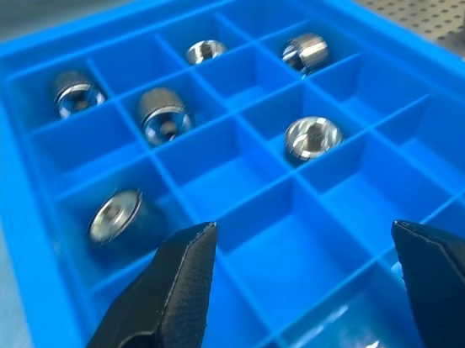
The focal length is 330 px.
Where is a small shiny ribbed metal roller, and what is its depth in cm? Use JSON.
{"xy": [165, 118], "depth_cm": 20.1}
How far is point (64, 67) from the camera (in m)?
0.215
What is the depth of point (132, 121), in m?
0.207
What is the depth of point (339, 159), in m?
0.179
